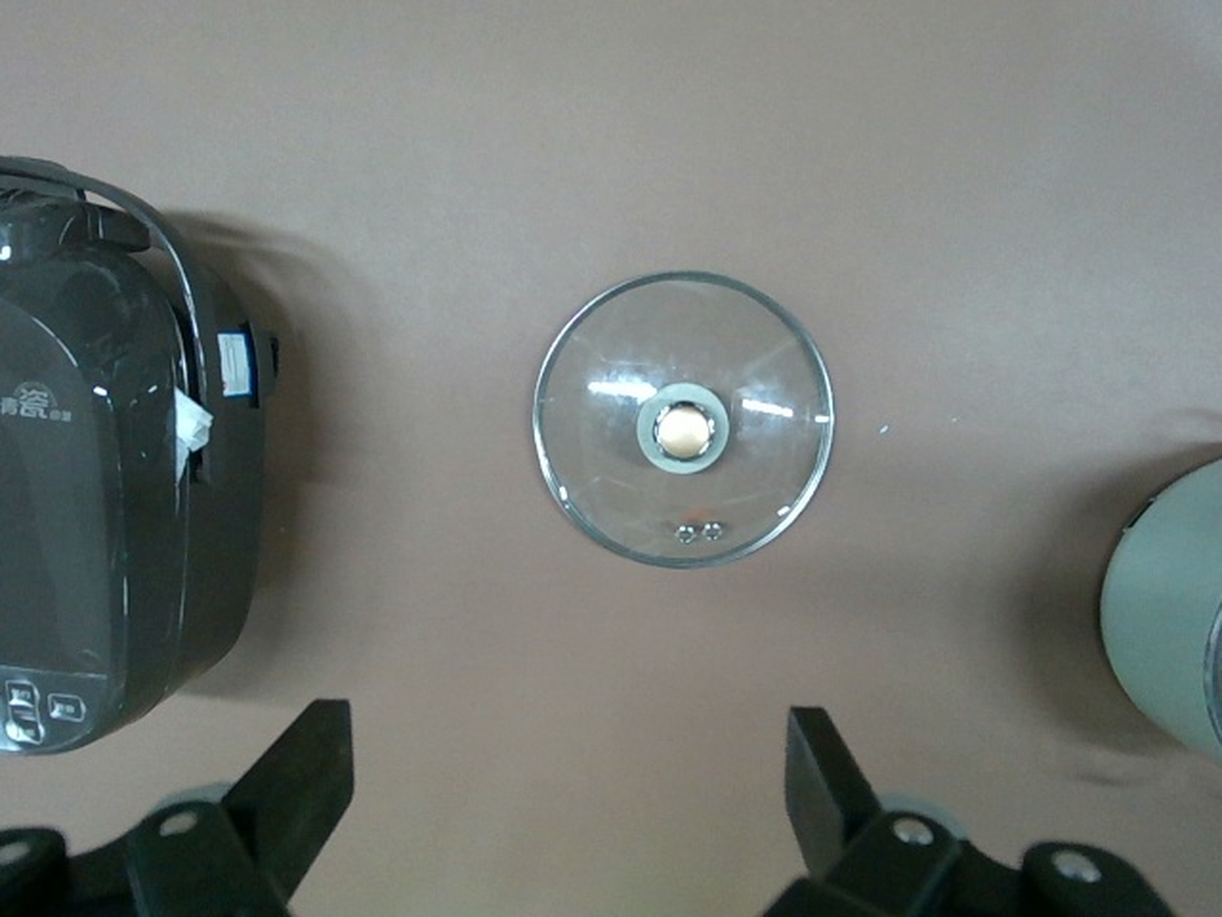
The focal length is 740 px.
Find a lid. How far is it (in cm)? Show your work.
Pixel: (684, 415)
Edge pixels: (535, 419), (833, 419)
Size in pixels = 833 − 535 = 298 px
Physical size ≈ 24.2 cm
Distance = focal length × physical size / size in pixels = 740 × 24.2 / 298 = 60.1 cm
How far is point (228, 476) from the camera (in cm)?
52.0
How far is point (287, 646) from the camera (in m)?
0.66
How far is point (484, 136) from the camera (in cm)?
58.0
